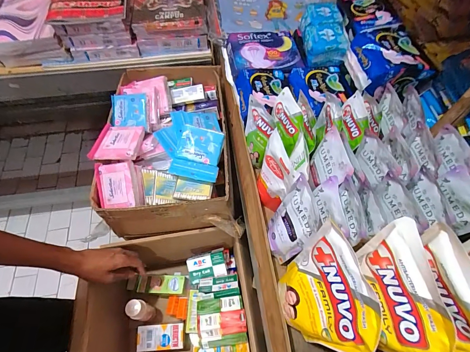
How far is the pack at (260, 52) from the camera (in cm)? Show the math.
Edge pixels: (227, 53), (297, 48)
True span ≈ 16.2 cm
Span in pixels = √((297 − 227)² + (53 − 48)²) = 70 px
Focal length ≈ 270 px
Depth = focal length × true span / span in pixels = 270 × 16.2 / 70 = 62.5 cm
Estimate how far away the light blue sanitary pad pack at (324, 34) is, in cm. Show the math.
Edge pixels: (324, 2), (324, 66)
True span ≈ 14.4 cm
Span in pixels = 66 − 2 = 64 px
Depth = focal length × true span / span in pixels = 270 × 14.4 / 64 = 60.8 cm
